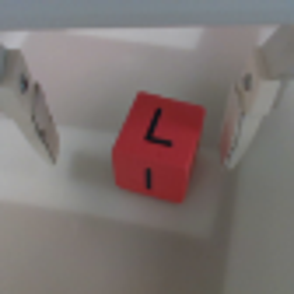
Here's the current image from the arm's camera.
**Question:** From this photo, how wide is the pink block? Use a full sentence.
**Answer:** The pink block is roughly 35 millimeters across.

